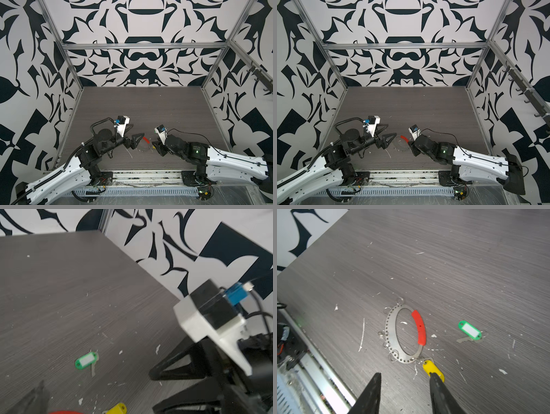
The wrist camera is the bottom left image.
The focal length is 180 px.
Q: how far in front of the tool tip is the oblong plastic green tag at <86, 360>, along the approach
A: Around 22.7 centimetres
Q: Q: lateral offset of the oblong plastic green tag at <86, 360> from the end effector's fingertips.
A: 9.7 centimetres left
